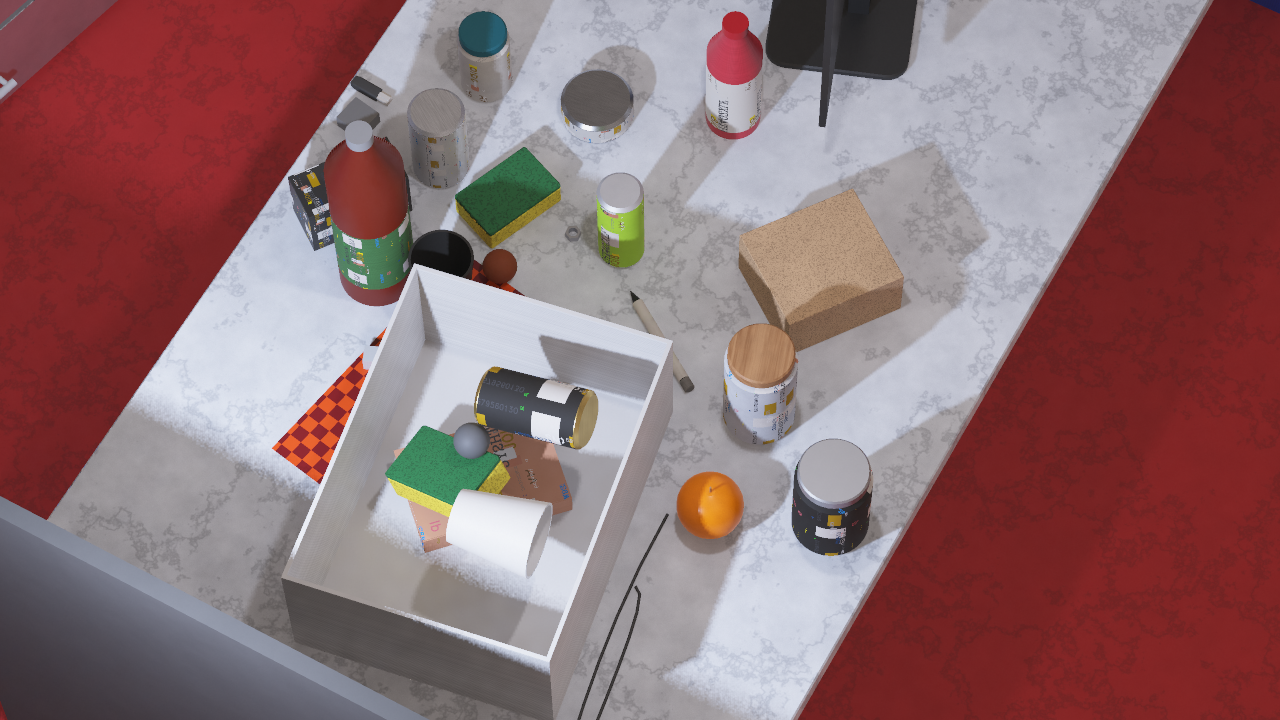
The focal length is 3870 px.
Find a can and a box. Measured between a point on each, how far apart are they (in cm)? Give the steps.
Can: pixel (438, 138), depth ≈ 439.0 cm
Box: pixel (821, 270), depth ≈ 435.3 cm
Difference across the image ≈ 45.8 cm
Depth difference = 439.0 - 435.3 = 3.7 cm
Straight-line distance = √(difference across the image² + depth difference²) = √(45.8² + 3.7²) = 45.9 cm
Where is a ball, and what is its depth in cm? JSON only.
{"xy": [499, 266], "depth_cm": 440.1}
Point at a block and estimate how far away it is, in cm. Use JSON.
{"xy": [358, 113], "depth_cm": 451.9}
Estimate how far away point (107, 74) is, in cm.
529.5
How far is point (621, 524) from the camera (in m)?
4.231
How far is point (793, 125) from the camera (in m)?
4.530
